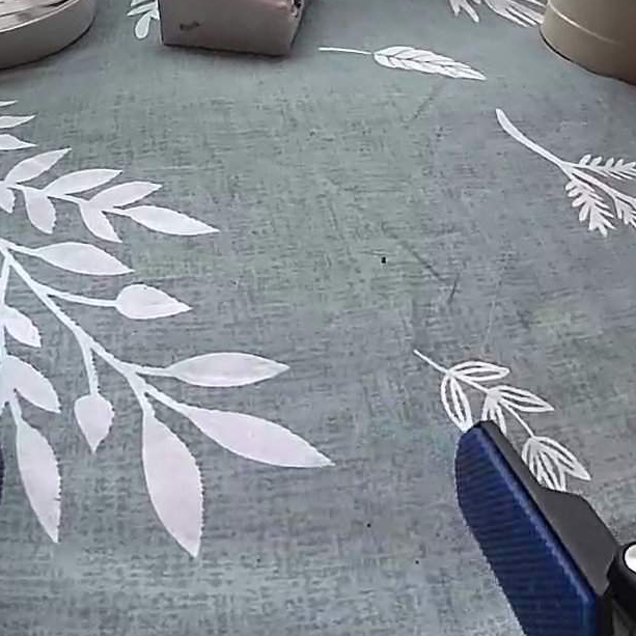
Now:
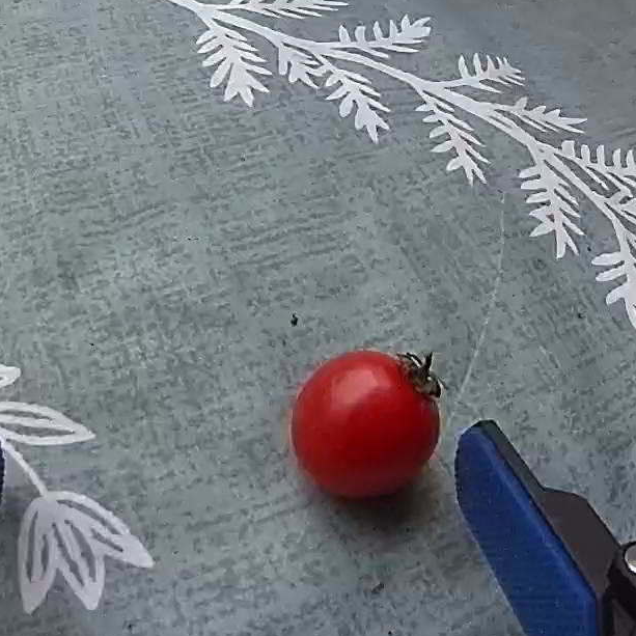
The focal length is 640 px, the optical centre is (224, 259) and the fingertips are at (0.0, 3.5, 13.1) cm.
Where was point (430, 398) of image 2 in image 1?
out of view
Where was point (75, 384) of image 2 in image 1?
[540, 380]
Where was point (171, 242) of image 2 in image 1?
[577, 310]
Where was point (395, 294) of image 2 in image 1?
out of view
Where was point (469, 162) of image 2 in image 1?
out of view
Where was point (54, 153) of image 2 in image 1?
[498, 247]
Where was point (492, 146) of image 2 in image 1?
out of view
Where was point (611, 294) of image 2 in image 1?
out of view
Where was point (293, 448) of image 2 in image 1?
out of view
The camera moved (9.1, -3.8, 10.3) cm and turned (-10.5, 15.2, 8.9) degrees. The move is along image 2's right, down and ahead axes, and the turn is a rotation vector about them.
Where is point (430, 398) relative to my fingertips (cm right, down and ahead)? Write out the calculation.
Match in image 1: out of view, so can't triangulate
Estimated depth ≈ 11.5 cm
Right of the camera ≈ 3.9 cm
Down from the camera ≈ 2.6 cm
Offset = (right, down, depth) - fingertips = (3.9, 2.6, 11.5) - (0.0, 3.5, 13.1) = (3.9, -0.9, -1.6) cm
Would the fingertips close on that exact spot? maybe
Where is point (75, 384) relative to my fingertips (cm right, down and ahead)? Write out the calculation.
Match in image 1: (540, 380)
Lens distortion: too large to triangulate
Estimated depth ≈ 13.5 cm
Right of the camera ≈ -3.3 cm
Down from the camera ≈ 2.7 cm
Offset = (right, down, depth) - fingertips = (-3.3, 2.7, 13.5) - (0.0, 3.5, 13.1) = (-3.3, -0.8, 0.4) cm
Would the fingertips close on that exact spot? maybe
